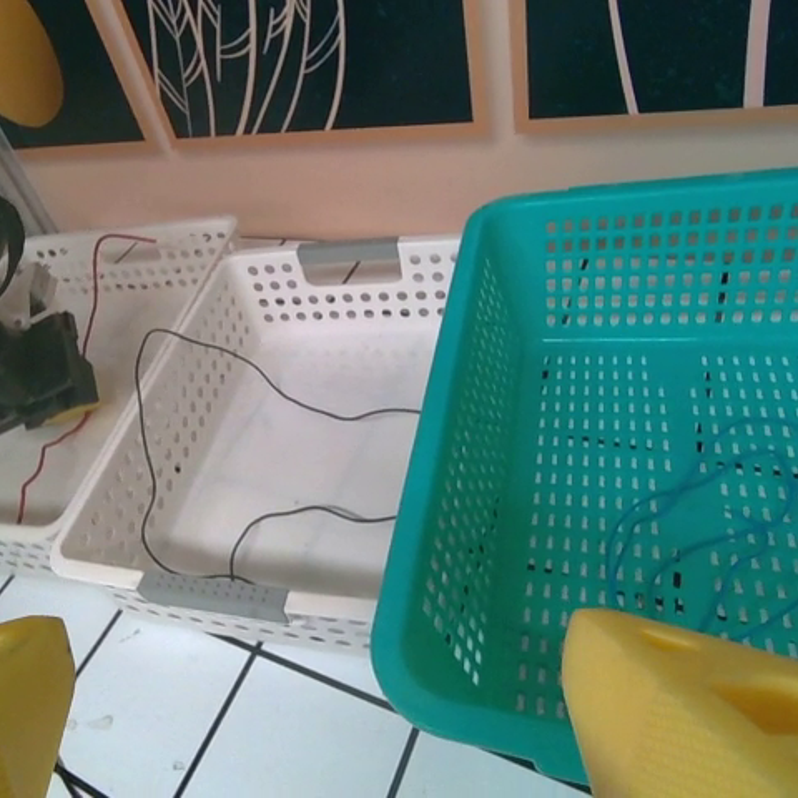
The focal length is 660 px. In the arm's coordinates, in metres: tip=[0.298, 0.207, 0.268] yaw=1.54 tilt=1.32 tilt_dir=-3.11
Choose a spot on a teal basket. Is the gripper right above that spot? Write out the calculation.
Teal basket: pixel (502, 399)
Going straight down, the gripper lands: below the image
Gap right in the image ≈ 0.071 m
Gap up in the image ≈ 0.265 m
Image right, in the arm's axes = (cos(yaw), sin(yaw)) = (cos(1.54), sin(1.54)) = (0.031, 1.000)
Image up, in the arm's axes = (-sin(yaw), cos(yaw)) = (-1.000, 0.031)
Move = gap right × image right + gap up × image up = 0.071 × (0.031, 1.000) + 0.265 × (-1.000, 0.031) = (-0.263, 0.079) m
Goal = tip + move = (0.298, 0.207) + (-0.263, 0.079) = (0.035, 0.286) m
Distance to move = √((-0.263)² + 0.079²) = 0.275 m
Lined up (within 0.02 m)? 0.275 ≥ 0.02, so no
